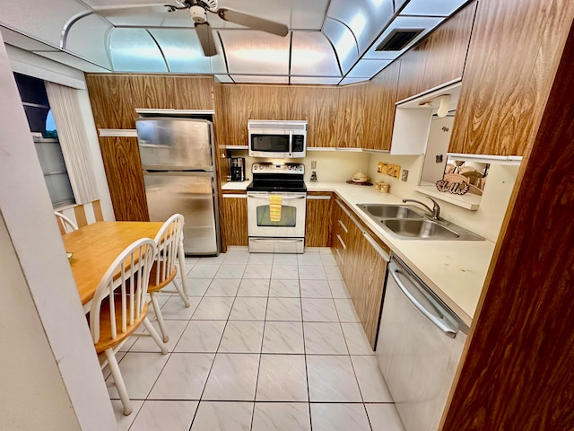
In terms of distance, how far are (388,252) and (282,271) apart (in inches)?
61.4

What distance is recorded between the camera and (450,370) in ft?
2.71

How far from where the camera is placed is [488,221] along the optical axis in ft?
4.49

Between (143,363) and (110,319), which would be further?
(143,363)

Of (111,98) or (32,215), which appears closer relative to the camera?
(32,215)

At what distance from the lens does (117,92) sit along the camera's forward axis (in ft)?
8.34

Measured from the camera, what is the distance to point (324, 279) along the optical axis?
8.30ft

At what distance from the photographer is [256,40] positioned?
2.21 meters

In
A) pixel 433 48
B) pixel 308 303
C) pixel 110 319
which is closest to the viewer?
pixel 110 319

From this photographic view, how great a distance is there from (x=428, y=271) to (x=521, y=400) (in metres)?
0.46

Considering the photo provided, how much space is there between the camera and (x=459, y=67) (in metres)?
1.16

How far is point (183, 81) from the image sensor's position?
2.48m

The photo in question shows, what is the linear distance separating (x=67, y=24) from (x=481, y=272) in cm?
336

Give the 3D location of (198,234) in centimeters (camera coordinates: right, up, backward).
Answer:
(-115, -25, -289)

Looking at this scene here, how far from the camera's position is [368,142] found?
260 cm

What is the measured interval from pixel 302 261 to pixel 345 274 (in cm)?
71

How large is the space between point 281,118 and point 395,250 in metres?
2.36

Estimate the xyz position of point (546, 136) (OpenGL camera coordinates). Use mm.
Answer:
(560, 171, -477)

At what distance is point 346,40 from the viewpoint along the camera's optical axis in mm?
2031

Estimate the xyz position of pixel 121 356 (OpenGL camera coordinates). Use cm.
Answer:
(-118, -100, -157)

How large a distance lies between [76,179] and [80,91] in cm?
99

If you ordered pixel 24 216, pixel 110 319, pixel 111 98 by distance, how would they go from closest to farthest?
pixel 24 216 → pixel 110 319 → pixel 111 98

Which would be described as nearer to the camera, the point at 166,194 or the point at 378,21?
the point at 378,21
